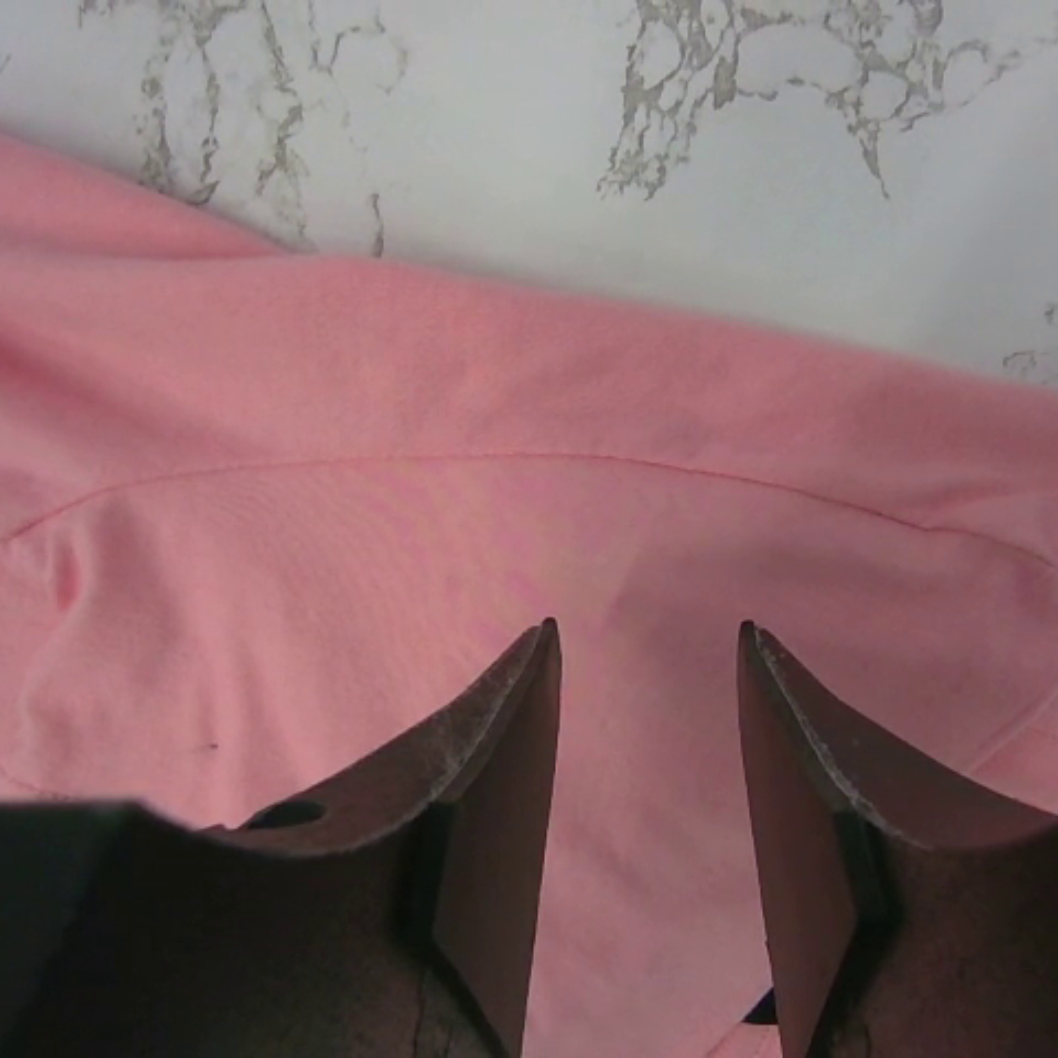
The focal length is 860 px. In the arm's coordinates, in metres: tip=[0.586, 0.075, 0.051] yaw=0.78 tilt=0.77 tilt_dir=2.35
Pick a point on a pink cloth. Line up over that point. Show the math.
Pink cloth: at (272, 490)
Going straight down, the gripper lands at: (646, 618)
Gap right in the picture ≈ -0.076 m
Gap up in the picture ≈ 0.027 m
Picture right, in the arm's axes = (cos(yaw), sin(yaw)) = (cos(0.78), sin(0.78)) = (0.711, 0.703)
Picture up, in the arm's axes = (-sin(yaw), cos(yaw)) = (-0.703, 0.711)
Move = gap right · picture right + gap up · picture up = -0.076 · (0.711, 0.703) + 0.027 · (-0.703, 0.711) = (-0.073, -0.034) m
New position = tip + move = (0.586, 0.075) + (-0.073, -0.034) = (0.513, 0.041) m
Length of the move = √((-0.073)² + (-0.034)²) = 0.081 m
Lined up already (within 0.02 m)? 0.081 ≥ 0.02, so no
